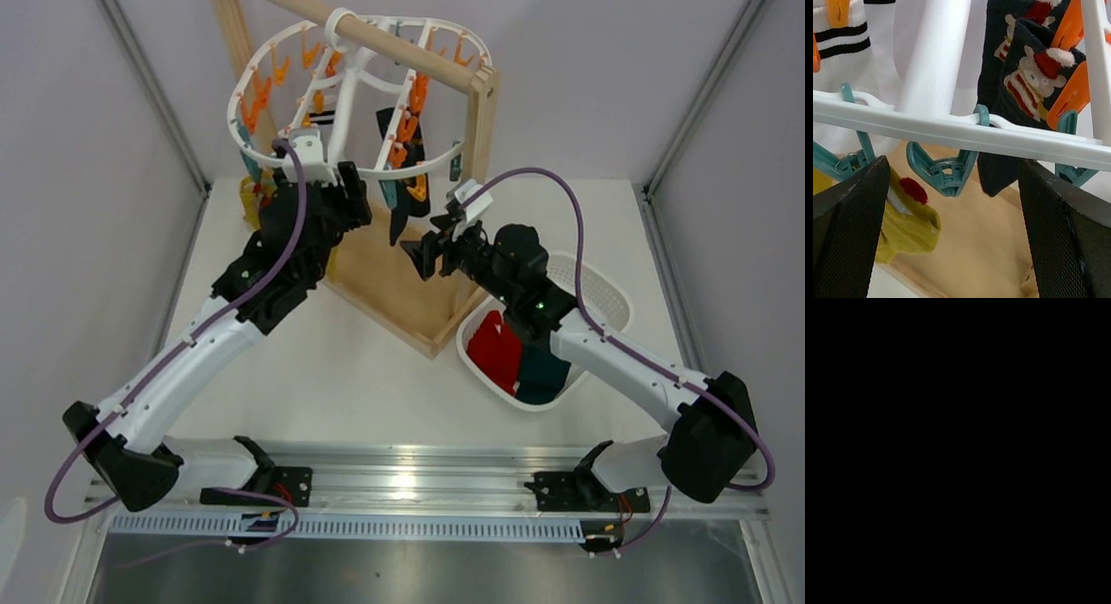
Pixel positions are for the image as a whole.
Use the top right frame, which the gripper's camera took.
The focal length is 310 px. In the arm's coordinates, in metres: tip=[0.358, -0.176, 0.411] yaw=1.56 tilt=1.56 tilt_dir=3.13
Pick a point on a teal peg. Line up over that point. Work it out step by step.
Teal peg: pixel (942, 172)
Going straight down, the gripper lands at: (952, 162)
Offset right in the image ≈ -0.003 m
Offset up in the image ≈ 0.002 m
Image right, in the arm's axes = (cos(yaw), sin(yaw)) = (cos(1.56), sin(1.56)) = (0.011, 1.000)
Image up, in the arm's axes = (-sin(yaw), cos(yaw)) = (-1.000, 0.011)
Move = offset right × image right + offset up × image up = -0.003 × (0.011, 1.000) + 0.002 × (-1.000, 0.011) = (-0.002, -0.003) m
Target = tip + move = (0.358, -0.176) + (-0.002, -0.003) = (0.356, -0.179) m
Distance to move = √((-0.002)² + (-0.003)²) = 0.004 m
Lined up already (within 0.02 m)? 0.004 < 0.02, so yes
